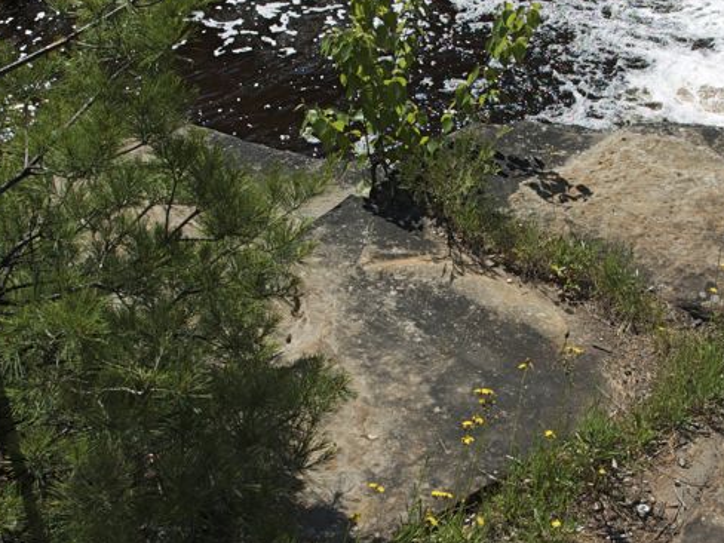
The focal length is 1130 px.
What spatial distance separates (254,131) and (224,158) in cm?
504

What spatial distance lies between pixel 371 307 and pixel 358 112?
1.08 m

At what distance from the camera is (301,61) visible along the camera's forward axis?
8.66 m

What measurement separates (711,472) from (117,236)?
227cm

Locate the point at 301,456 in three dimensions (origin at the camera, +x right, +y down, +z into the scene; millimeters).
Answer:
(-169, 524, 3207)

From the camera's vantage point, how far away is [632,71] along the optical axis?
835cm

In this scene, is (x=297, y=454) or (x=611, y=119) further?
(x=611, y=119)

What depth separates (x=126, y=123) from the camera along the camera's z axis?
263cm

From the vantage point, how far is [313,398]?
312 centimetres

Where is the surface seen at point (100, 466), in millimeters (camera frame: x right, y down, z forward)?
(-603, 452, 2648)

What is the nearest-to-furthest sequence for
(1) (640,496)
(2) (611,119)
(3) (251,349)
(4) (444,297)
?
(3) (251,349) < (1) (640,496) < (4) (444,297) < (2) (611,119)

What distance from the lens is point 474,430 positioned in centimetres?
400

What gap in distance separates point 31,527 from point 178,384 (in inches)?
30.2

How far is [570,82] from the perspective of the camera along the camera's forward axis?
325 inches

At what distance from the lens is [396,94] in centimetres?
492

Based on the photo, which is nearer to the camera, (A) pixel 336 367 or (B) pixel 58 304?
(B) pixel 58 304

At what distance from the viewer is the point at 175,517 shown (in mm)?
2747

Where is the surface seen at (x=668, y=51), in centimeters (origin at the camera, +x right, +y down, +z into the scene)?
(235, -169, 857)

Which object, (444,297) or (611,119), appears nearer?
(444,297)

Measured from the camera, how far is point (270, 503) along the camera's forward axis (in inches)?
125

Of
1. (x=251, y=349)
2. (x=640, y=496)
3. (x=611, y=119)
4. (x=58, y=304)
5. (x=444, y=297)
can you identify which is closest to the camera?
(x=58, y=304)

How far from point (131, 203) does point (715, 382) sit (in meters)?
2.36

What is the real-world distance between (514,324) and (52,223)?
2.24 meters
